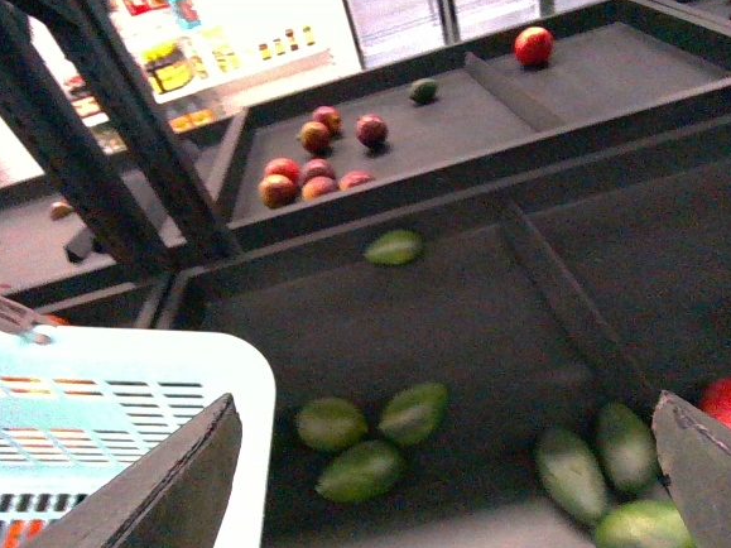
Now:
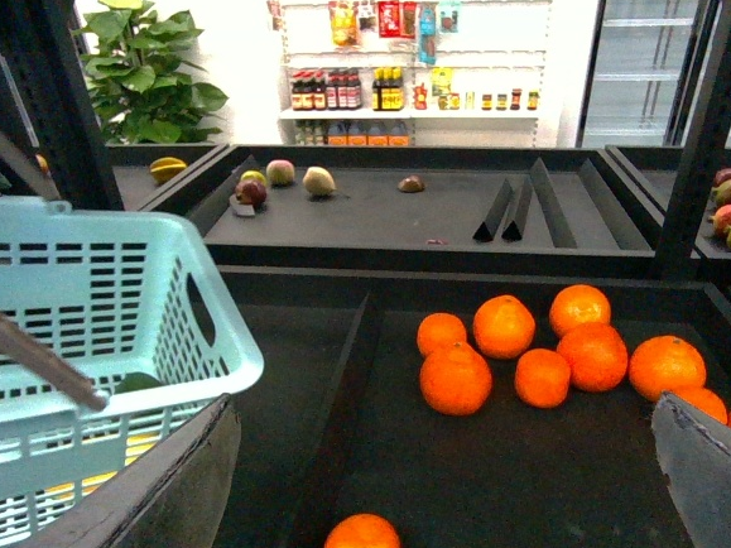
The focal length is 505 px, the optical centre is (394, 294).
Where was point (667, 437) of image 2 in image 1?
on the gripper
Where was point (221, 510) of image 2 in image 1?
on the gripper
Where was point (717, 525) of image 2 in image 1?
on the gripper
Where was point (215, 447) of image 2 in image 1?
on the gripper
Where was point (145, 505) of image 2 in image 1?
on the gripper
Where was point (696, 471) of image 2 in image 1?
on the gripper
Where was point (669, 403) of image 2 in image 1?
on the gripper
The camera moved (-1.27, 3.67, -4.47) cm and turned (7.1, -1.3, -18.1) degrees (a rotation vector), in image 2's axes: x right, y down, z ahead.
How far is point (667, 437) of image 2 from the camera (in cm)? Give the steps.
Same point in image 1: it moves with the camera, so can't triangulate
Depth: about 9.4 cm
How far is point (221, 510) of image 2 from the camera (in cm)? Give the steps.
Same point in image 1: it moves with the camera, so can't triangulate
Depth: about 9.1 cm
